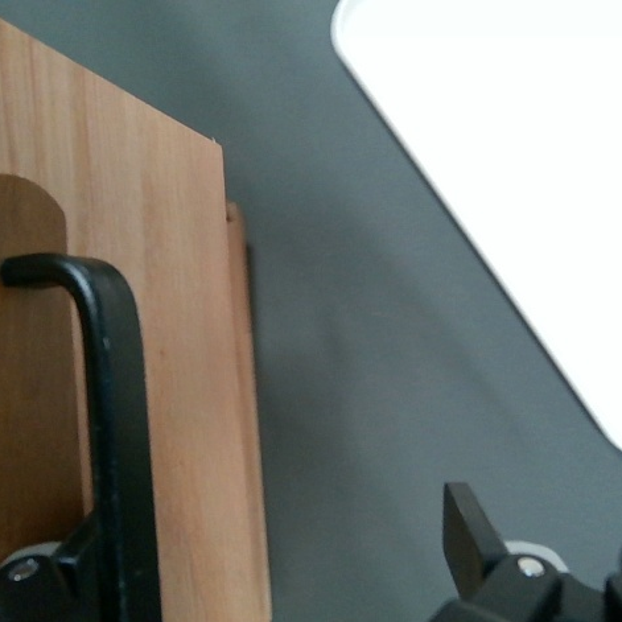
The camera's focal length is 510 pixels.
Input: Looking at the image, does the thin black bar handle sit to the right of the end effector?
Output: no
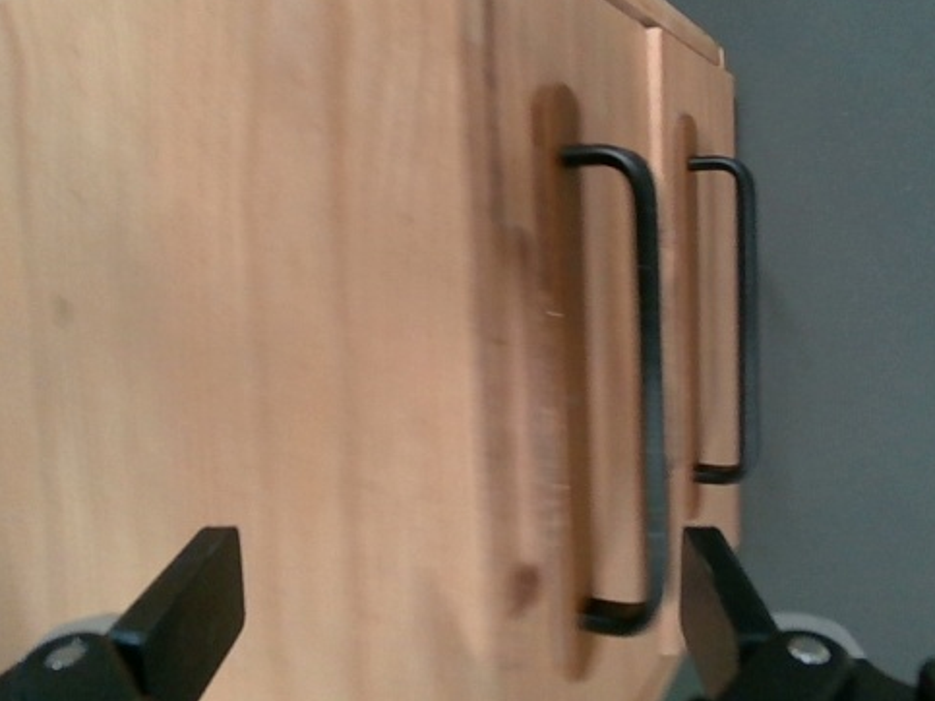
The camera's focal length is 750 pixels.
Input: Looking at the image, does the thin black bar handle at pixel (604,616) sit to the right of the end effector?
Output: yes
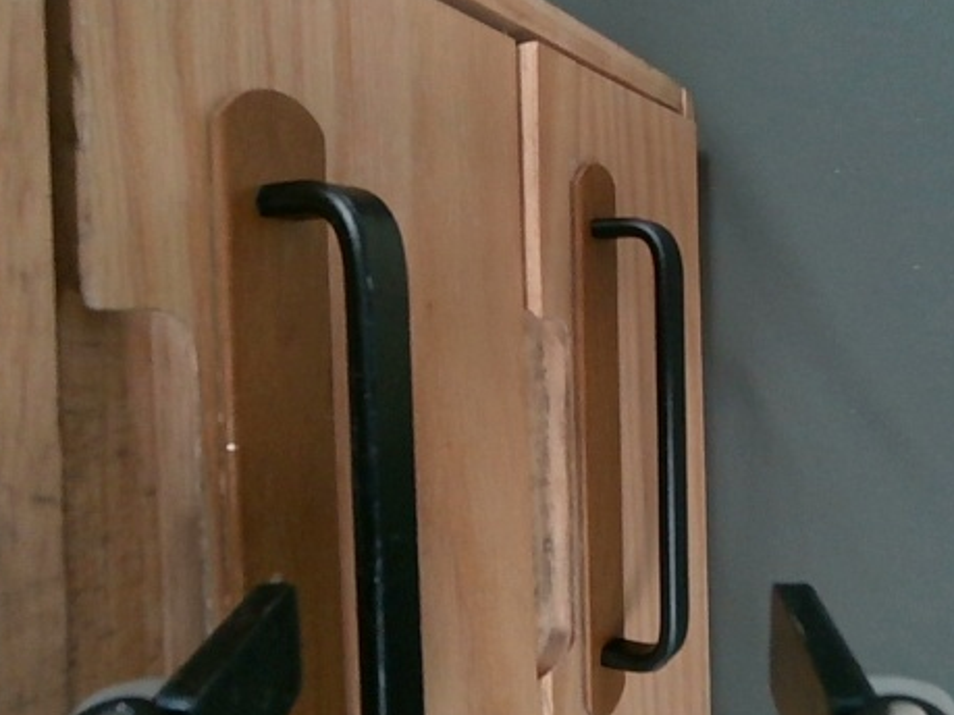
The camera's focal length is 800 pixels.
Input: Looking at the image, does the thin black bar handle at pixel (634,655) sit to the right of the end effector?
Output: yes
